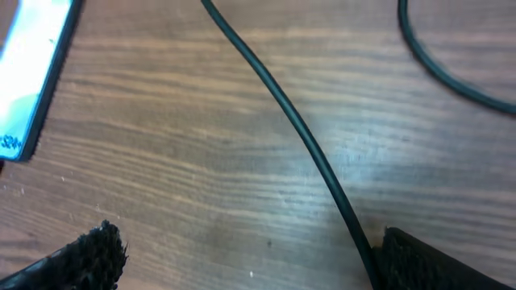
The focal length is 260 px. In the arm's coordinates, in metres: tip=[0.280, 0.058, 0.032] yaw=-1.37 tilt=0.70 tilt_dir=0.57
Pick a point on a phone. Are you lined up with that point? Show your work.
Phone: at (33, 52)
Where the gripper would land if it went straight down: (280, 227)
Offset right in the picture ≈ -0.214 m
Offset up in the picture ≈ 0.137 m
Picture right, in the arm's axes = (cos(yaw), sin(yaw)) = (cos(-1.37), sin(-1.37)) = (0.199, -0.980)
Picture up, in the arm's axes = (-sin(yaw), cos(yaw)) = (0.980, 0.199)
Move = offset right × picture right + offset up × picture up = -0.214 × (0.199, -0.980) + 0.137 × (0.980, 0.199) = (0.092, 0.237) m
Goal = tip + move = (0.280, 0.058) + (0.092, 0.237) = (0.372, 0.295) m
Length of the move = √(0.092² + 0.237²) = 0.254 m
Lined up (within 0.02 m)? 0.254 ≥ 0.02, so no
